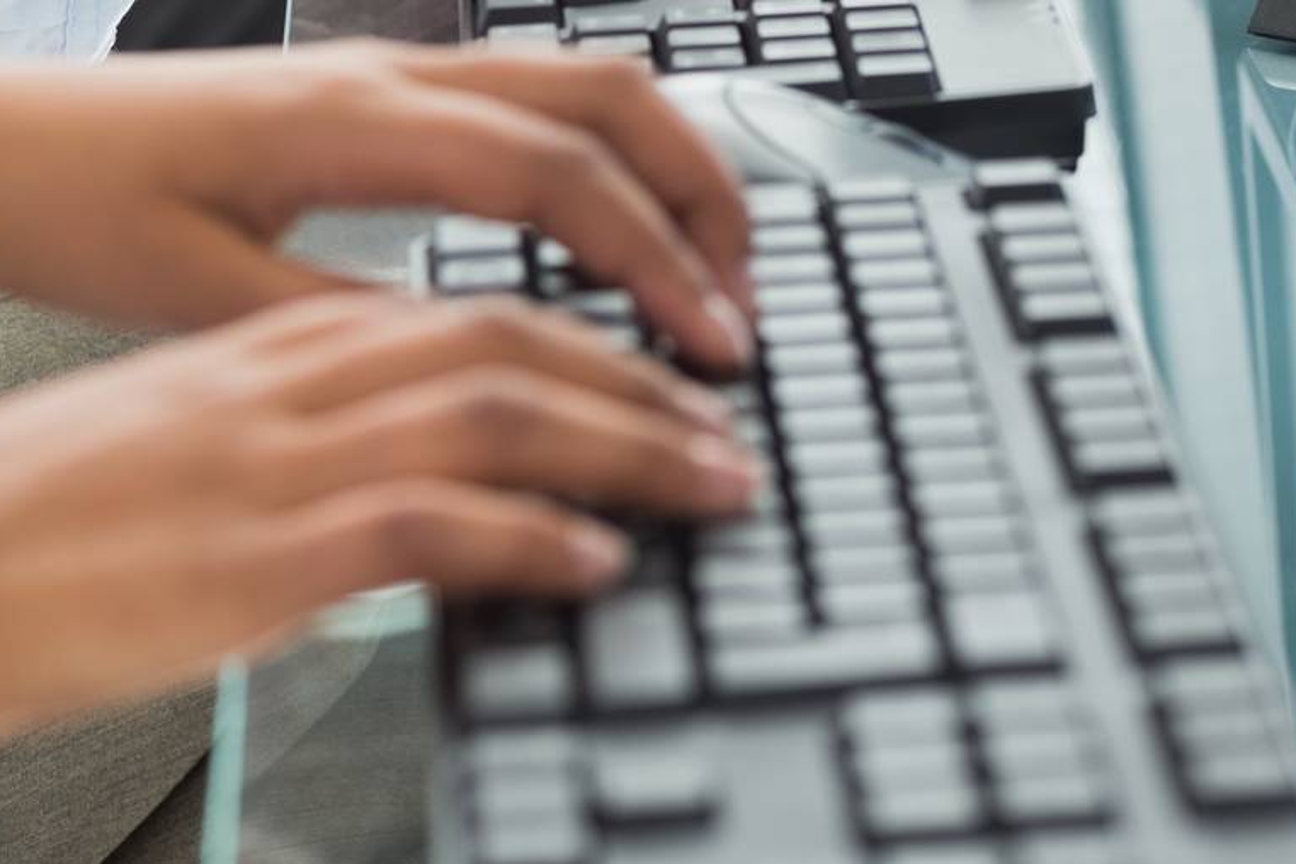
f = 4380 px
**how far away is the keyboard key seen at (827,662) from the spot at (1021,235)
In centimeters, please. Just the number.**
16.8

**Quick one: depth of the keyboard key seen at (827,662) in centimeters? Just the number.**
100.1

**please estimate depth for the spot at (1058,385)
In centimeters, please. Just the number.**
108.0

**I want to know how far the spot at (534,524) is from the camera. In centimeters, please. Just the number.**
100.7

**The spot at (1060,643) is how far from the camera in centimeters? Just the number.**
100.7

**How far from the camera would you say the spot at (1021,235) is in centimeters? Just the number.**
113.6

